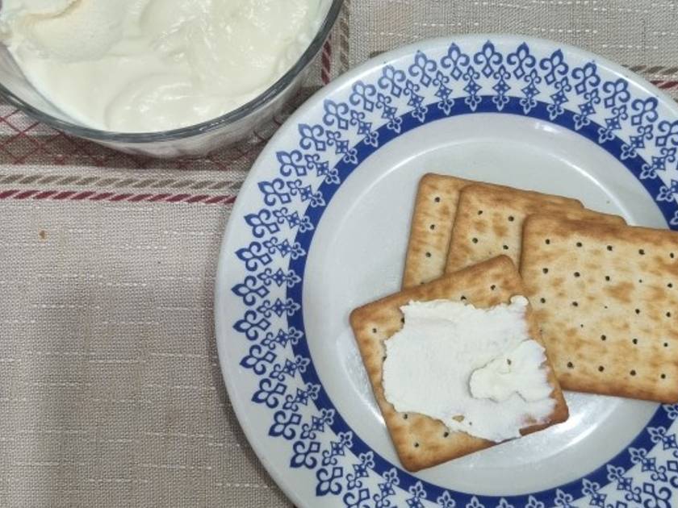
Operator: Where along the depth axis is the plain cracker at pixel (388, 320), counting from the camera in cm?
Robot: Roughly 46 centimeters from the viewpoint.
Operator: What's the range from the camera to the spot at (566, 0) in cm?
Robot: Its depth is about 50 centimeters.
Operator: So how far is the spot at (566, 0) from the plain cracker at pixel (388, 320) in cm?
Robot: It comes to 15 centimeters.
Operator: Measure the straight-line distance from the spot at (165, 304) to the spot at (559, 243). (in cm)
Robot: I'd say 15 centimeters.
